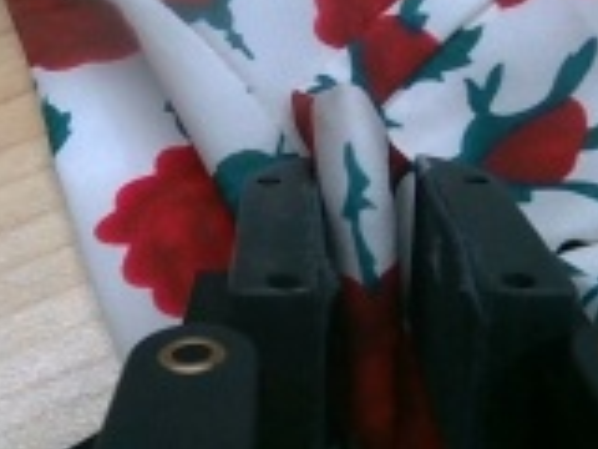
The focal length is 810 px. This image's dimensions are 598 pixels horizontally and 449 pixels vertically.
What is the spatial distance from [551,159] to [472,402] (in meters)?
0.035

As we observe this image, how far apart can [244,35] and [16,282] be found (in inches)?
2.00

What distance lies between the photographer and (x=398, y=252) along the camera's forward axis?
9.7 centimetres

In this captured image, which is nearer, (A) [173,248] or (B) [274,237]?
(B) [274,237]

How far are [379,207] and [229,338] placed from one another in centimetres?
3.0

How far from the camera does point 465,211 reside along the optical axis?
84 millimetres

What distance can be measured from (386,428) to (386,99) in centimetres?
3.9

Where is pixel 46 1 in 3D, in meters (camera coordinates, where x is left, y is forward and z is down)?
(0.041, 0.130, -0.036)

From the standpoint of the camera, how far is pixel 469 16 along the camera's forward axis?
9.8 centimetres

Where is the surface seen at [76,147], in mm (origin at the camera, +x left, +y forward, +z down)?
(35, 125, -12)

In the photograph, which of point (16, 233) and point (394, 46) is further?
point (16, 233)

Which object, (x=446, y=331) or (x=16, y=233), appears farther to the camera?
(x=16, y=233)

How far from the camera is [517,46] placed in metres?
0.096

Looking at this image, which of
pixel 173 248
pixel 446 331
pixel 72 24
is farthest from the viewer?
pixel 72 24

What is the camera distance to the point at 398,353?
0.092 m

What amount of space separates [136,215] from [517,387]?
6.0 centimetres

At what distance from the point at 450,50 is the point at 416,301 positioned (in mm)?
31

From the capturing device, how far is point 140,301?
0.112 m

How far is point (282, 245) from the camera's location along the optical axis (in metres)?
0.081

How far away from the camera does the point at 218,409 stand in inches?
2.48

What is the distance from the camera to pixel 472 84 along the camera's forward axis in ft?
0.318

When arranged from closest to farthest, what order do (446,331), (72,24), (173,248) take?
1. (446,331)
2. (173,248)
3. (72,24)

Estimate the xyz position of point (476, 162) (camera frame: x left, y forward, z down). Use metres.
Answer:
(-0.021, 0.098, -0.008)
